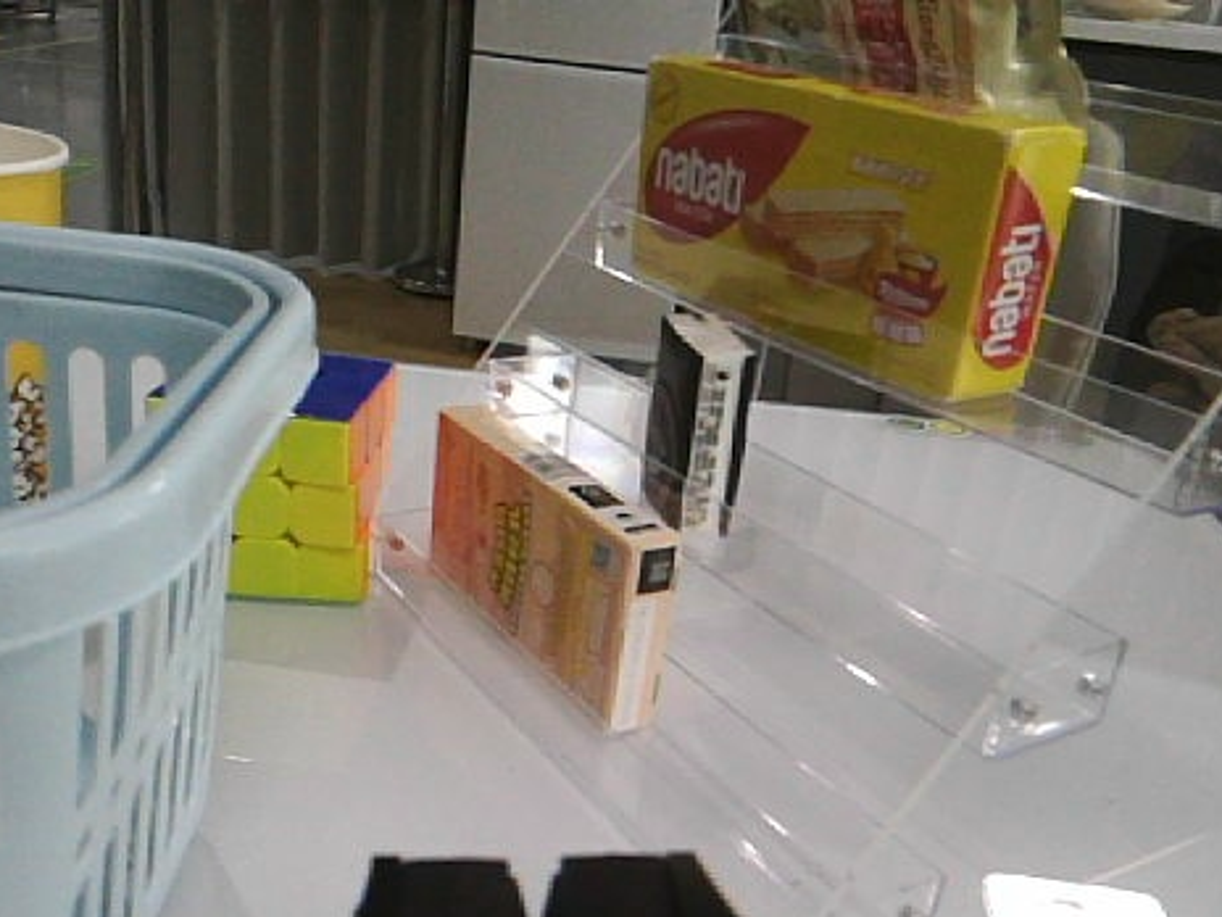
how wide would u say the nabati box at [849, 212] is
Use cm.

9.0 centimeters.

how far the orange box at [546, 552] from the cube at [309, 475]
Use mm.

112 millimeters.

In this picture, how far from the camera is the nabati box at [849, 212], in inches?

18.4 inches.

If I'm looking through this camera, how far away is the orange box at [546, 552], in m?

0.519 meters.

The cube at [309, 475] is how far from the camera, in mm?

555 millimeters.

